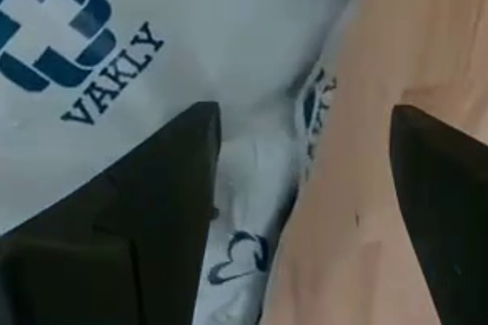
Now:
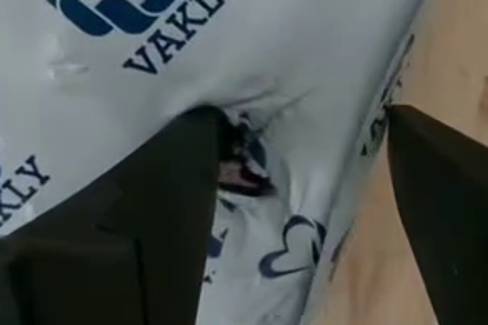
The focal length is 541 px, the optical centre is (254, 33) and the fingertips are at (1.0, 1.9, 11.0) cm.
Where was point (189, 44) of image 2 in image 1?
[122, 94]
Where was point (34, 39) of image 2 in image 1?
out of view
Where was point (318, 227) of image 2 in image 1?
[261, 240]
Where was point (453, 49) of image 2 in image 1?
[372, 69]
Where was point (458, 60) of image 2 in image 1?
[377, 79]
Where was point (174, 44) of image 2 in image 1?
[108, 94]
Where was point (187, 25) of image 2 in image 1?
[119, 77]
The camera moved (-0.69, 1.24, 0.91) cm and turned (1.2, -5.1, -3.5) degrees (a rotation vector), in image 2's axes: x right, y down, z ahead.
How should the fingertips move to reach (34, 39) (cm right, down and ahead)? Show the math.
In image 1: out of view, so can't triangulate
Depth: about 9.5 cm
Right of the camera = (x - centre x) * depth / focal length = (34 - 254) * 9.5 / 541 = -3.9 cm
Down from the camera = (y - centre y) * depth / focal length = (39 - 33) * 9.5 / 541 = 0.1 cm
From the fingertips = (right, down, depth) - fingertips = (-3.9, 0.1, 9.5) - (1.0, 1.9, 11.0) = (-4.9, -1.8, -1.5) cm
Between the fingers? no
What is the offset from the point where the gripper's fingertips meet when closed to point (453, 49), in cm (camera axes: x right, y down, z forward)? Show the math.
In image 1: (372, 69)
Lens distortion: small
With the camera's turn undone = (372, 69) rotated by (-1.2, 5.1, 3.5) degrees = (421, 90)
Shift in y = 90 - 49 = 41 px
Pixels from centre = 90 - 33 = 57 px
Depth = (focal length * move down - pixels from centre * move ahead) / shift = (541 * 1.24 - 57 * 0.91) / 41 = (670.84 - 51.87) / 41 = 618.97 / 41 = 15.1 cm
Right of the camera = (x - centre x) * depth / focal length = (453 - 254) * 15.1 / 541 = 5.6 cm
Down from the camera = (y - centre y) * depth / focal length = (49 - 33) * 15.1 / 541 = 0.4 cm
From the fingertips = (right, down, depth) - fingertips = (5.6, 0.4, 15.1) - (1.0, 1.9, 11.0) = (4.6, -1.5, 4.1) cm
Between the fingers? no
